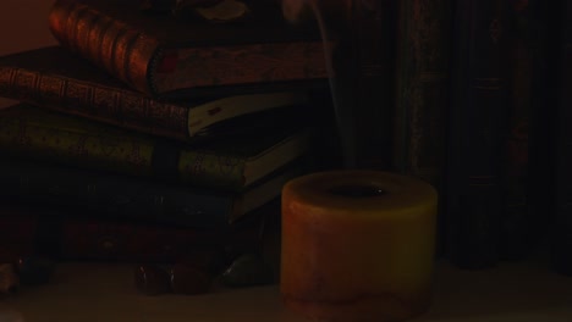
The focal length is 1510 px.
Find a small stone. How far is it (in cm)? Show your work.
Pixel: (247, 272)
Edge pixels: (223, 275), (270, 270)
Size in the image = sqrt((270 - 223)**2 + (275 - 270)**2) = 47 px
Actual size ~ 2.5 cm
Depth = focal length * actual size / size in the image = 1510 * 2.5 / 47 = 80.3 cm
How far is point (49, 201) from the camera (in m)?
0.842
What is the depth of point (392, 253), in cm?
73.4
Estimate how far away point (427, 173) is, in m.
0.819
